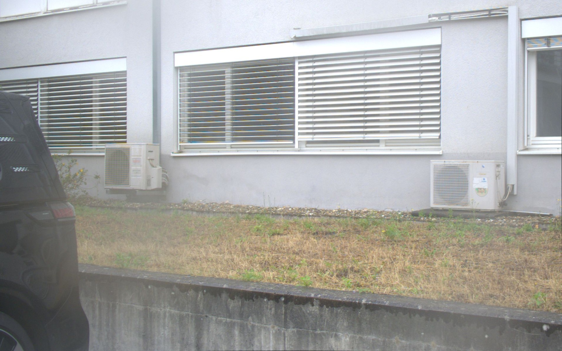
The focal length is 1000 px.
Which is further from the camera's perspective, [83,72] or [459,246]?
[83,72]

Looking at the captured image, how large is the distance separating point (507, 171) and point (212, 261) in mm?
4228

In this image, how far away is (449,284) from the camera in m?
6.13

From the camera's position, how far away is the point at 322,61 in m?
12.5

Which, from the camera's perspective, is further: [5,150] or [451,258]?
[451,258]

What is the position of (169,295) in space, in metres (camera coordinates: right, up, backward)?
(-0.70, -0.79, -6.42)

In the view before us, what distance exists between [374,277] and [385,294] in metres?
0.54

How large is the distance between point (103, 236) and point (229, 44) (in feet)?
14.9

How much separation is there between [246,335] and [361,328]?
825 millimetres

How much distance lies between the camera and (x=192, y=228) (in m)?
10.8

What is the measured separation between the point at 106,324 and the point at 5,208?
67.0 inches

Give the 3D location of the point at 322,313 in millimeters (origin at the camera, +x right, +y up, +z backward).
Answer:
(242, -784, -5606)

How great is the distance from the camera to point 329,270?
682 centimetres

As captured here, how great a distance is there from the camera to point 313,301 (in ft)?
18.8

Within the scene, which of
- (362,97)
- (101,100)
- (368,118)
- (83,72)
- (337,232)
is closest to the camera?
(337,232)

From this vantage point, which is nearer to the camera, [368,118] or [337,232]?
[337,232]

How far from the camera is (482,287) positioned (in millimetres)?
6087

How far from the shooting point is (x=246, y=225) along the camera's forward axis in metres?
10.9

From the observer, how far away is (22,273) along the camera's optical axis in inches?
196

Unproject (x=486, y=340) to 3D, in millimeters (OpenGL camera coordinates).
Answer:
(1023, -828, -4952)

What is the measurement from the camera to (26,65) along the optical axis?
16228mm

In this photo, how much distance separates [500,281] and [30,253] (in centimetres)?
296

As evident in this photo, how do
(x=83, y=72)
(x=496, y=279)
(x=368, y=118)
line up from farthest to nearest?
(x=83, y=72) > (x=368, y=118) > (x=496, y=279)
